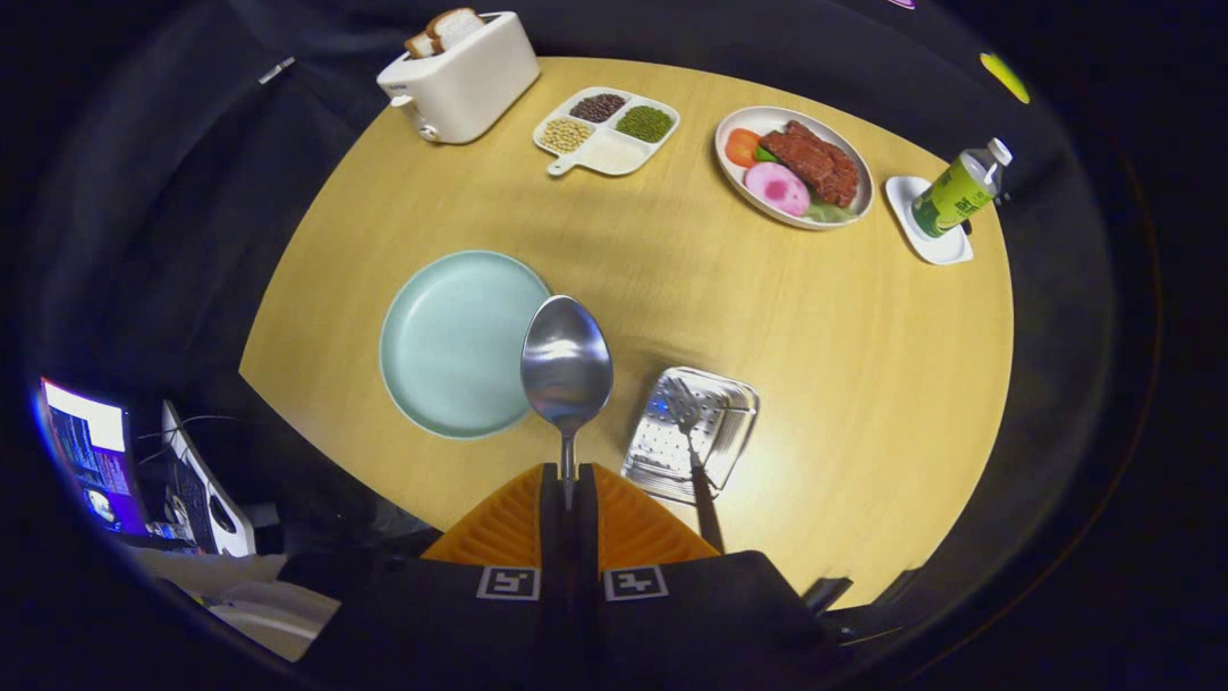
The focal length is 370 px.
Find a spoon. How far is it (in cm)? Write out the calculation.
Pixel: (566, 369)
Opposite edges: (536, 411), (612, 384)
Size in the image = sqrt((612 - 536)^2 + (411 - 384)^2) = 81 px
Actual size ≈ 3.3 cm
Distance = focal length * actual size / size in the image = 370 * 3.3 / 81 = 15.1 cm
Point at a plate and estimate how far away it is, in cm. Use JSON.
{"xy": [465, 306], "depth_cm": 37.9}
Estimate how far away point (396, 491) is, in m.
0.345
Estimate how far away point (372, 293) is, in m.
0.421
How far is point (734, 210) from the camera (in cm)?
36.1
